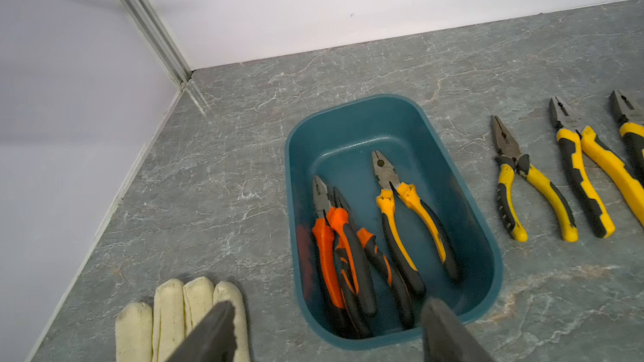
(1) Am I to the right of the dark teal storage box at pixel (382, 122), meaning I should slide left?
(A) Yes (B) No
Solution: (B)
(2) Am I to the right of the pliers at pixel (515, 162), meaning I should slide left?
(A) Yes (B) No
Solution: (B)
(3) Along the approach vector, what's the offset from the TCP to the dark teal storage box at pixel (382, 122)?
(A) 29.5 centimeters (B) 19.8 centimeters
Solution: (A)
